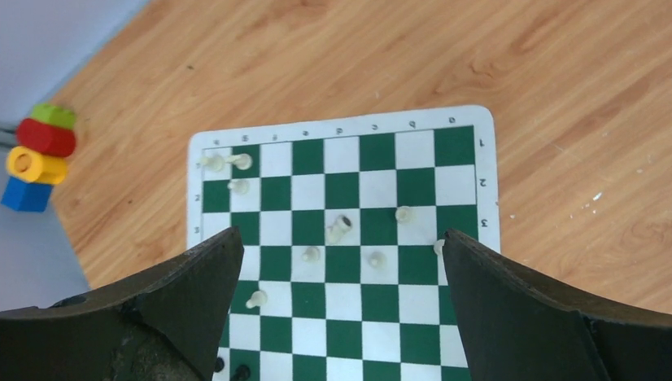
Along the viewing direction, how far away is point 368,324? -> 34.1 centimeters
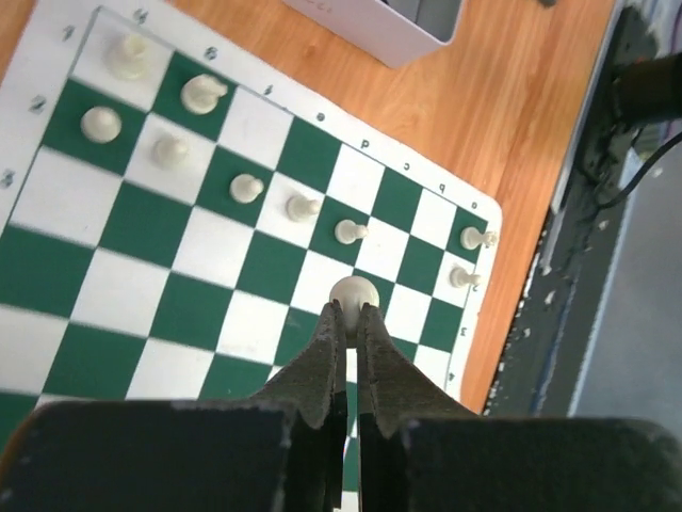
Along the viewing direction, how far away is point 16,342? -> 21.6 centimeters
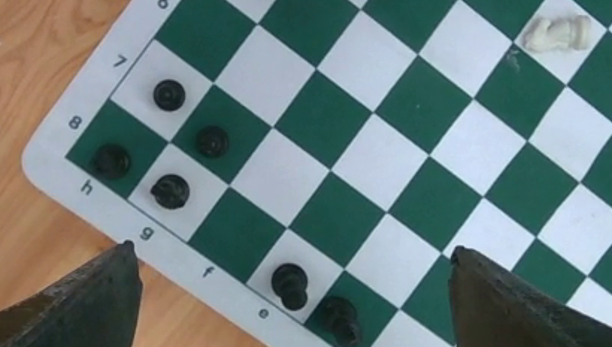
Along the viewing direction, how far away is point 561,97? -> 34.4 centimeters
